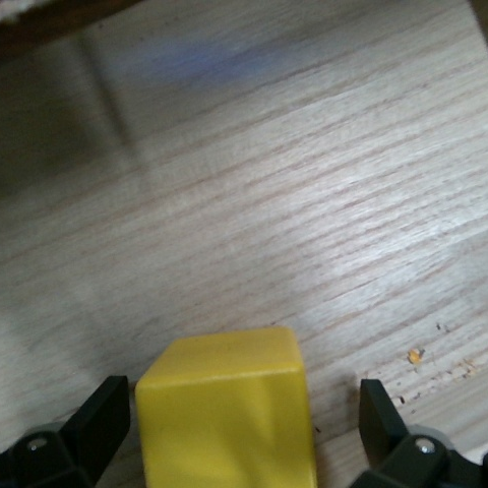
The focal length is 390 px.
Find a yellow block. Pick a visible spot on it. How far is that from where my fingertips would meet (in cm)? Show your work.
Where the fingertips would meet: pixel (248, 388), depth ≈ 16.4 cm
Yellow block: pixel (223, 406), depth ≈ 10.9 cm
Ahead = object depth − fingertip depth = 10.9 − 16.4 = -5.5 cm
Right of the fingertips ≈ -0.3 cm
Down from the fingertips ≈ -1.5 cm
Straight-line distance = √(ahead² + right² + down²) = √((-5.5)² + (-0.3)² + (-1.5)²) = 5.7 cm
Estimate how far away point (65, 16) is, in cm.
7.5
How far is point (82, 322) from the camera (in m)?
0.157
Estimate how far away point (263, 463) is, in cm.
10.9
